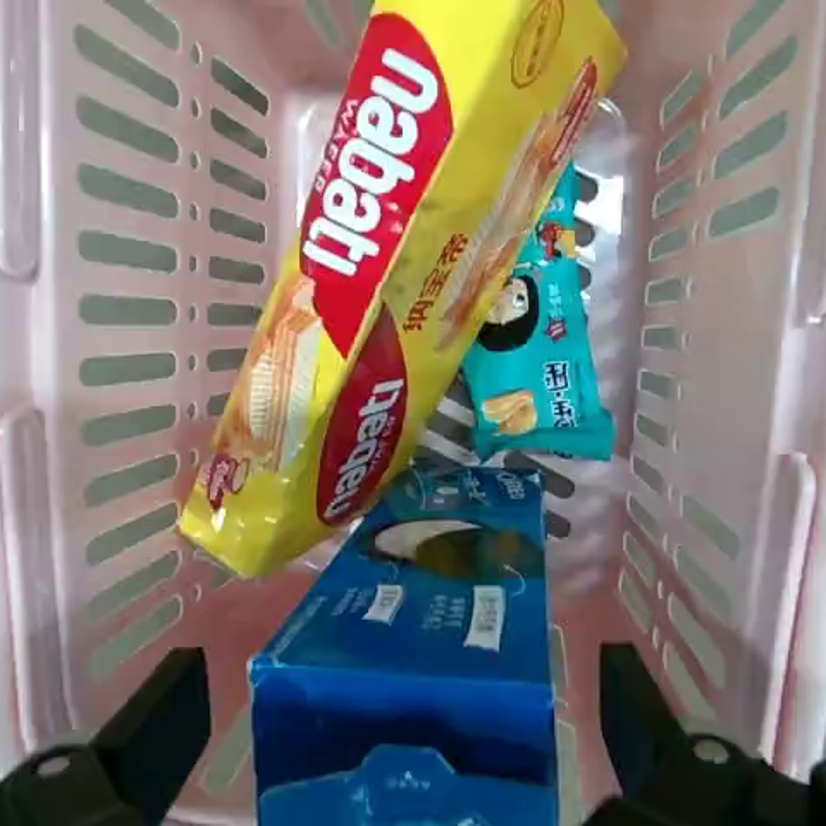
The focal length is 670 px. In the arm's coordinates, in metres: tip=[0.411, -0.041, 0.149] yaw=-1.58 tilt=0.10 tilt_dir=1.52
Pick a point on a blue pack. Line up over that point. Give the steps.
Blue pack: pixel (410, 663)
Spot straight below the gripper: (409, 649)
Offset right in the picture ≈ 0.004 m
Offset up in the picture ≈ 0.010 m, after correcting for the viewing angle (in raw pixels, the point is below the landing spot)
Picture right, in the arm's axes = (cos(yaw), sin(yaw)) = (cos(-1.58), sin(-1.58)) = (-0.009, -1.000)
Picture up, in the arm's axes = (-sin(yaw), cos(yaw)) = (1.000, -0.009)
Move = offset right × picture right + offset up × picture up = 0.004 × (-0.009, -1.000) + 0.010 × (1.000, -0.009) = (0.010, -0.004) m
Goal = tip + move = (0.411, -0.041) + (0.010, -0.004) = (0.421, -0.045) m
Length of the move = √(0.010² + (-0.004)²) = 0.011 m
Lined up before the move (within 0.02 m)? 0.011 < 0.02, so yes
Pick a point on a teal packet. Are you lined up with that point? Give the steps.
Teal packet: pixel (541, 353)
Spot straight below the gripper: (409, 649)
Offset right in the picture ≈ 0.033 m
Offset up in the picture ≈ 0.066 m
Picture right, in the arm's axes = (cos(yaw), sin(yaw)) = (cos(-1.58), sin(-1.58)) = (-0.009, -1.000)
Picture up, in the arm's axes = (-sin(yaw), cos(yaw)) = (1.000, -0.009)
Move = offset right × picture right + offset up × picture up = 0.033 × (-0.009, -1.000) + 0.066 × (1.000, -0.009) = (0.066, -0.034) m
Goal = tip + move = (0.411, -0.041) + (0.066, -0.034) = (0.477, -0.075) m
Length of the move = √(0.066² + (-0.034)²) = 0.074 m
Lined up (within 0.02 m)? 0.074 ≥ 0.02, so no
